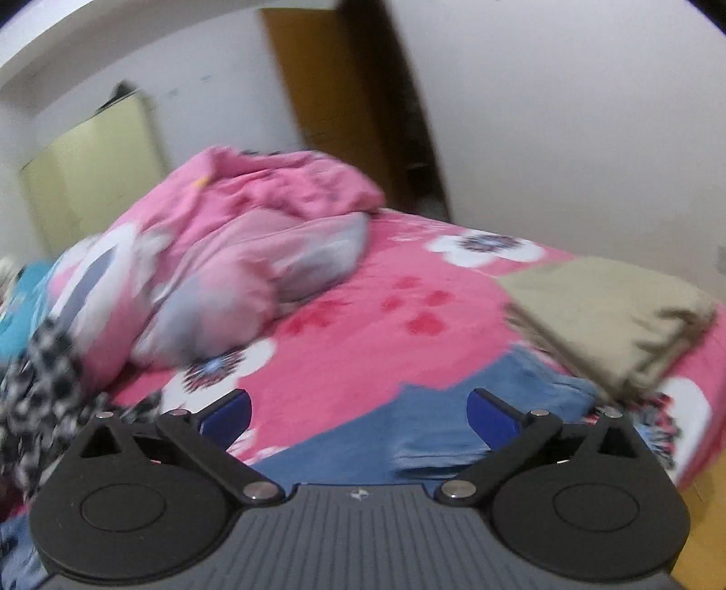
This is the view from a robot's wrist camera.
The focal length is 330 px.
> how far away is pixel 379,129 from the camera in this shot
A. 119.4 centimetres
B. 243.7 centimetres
B. 243.7 centimetres
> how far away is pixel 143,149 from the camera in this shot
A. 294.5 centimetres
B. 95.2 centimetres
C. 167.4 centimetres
C. 167.4 centimetres
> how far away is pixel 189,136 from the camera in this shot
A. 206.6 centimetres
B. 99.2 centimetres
A. 206.6 centimetres
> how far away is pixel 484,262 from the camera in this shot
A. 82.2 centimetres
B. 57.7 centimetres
B. 57.7 centimetres
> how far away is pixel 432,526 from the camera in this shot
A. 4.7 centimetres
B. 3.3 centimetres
A. 4.7 centimetres
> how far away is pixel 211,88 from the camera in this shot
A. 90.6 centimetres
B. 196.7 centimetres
B. 196.7 centimetres
